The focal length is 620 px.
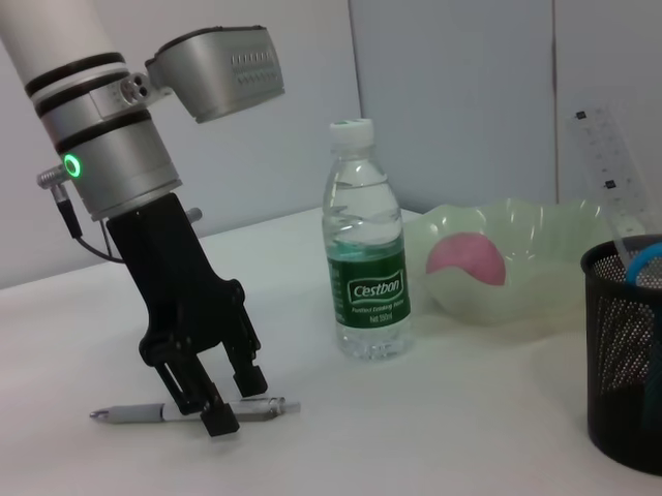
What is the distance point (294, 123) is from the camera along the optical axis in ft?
2.987

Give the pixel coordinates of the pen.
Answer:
(176, 412)

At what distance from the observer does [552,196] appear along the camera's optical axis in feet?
2.141

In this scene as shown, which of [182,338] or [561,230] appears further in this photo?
[561,230]

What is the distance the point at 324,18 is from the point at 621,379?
71.4cm

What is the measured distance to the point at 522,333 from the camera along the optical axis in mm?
491

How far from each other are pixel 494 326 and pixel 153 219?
286 mm

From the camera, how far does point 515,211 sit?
2.085 feet

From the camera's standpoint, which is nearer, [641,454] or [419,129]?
[641,454]

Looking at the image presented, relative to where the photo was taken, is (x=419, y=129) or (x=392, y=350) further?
(x=419, y=129)

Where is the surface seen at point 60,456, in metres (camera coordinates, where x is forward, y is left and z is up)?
(0.412, 0.181, -0.135)

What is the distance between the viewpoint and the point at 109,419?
1.454 feet

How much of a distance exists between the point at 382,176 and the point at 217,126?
47.2cm

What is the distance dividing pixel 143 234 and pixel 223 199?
1.789 feet

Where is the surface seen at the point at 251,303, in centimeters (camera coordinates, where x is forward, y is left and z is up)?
(62.1, 8.6, -5.4)

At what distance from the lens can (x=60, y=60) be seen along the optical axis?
32.6cm

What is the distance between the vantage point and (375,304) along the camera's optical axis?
1.491 feet

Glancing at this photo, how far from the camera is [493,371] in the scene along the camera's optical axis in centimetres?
44.2
